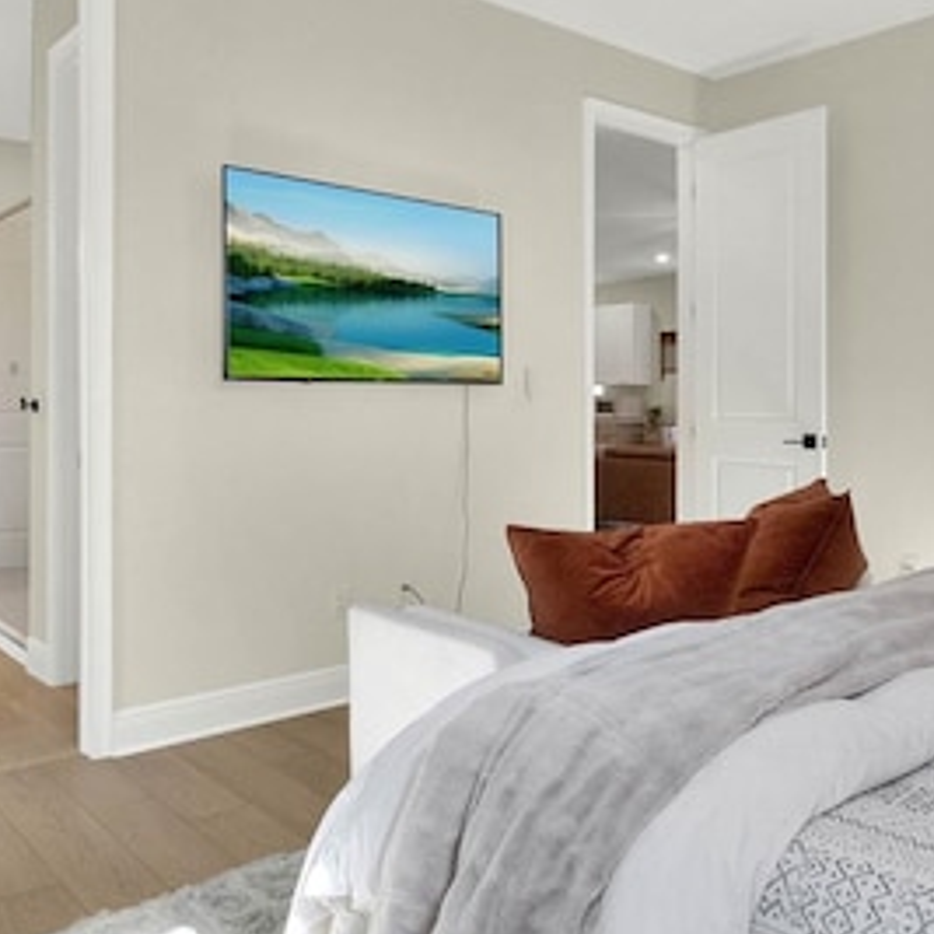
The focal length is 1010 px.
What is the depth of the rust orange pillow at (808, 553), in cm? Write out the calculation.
Edges: (741, 563), (867, 563)
Physical size ≈ 27.2 cm
Apparent size = 867 - 741 = 126 px
Distance = focal length × physical size / apparent size = 1010 × 27.2 / 126 = 218.0 cm
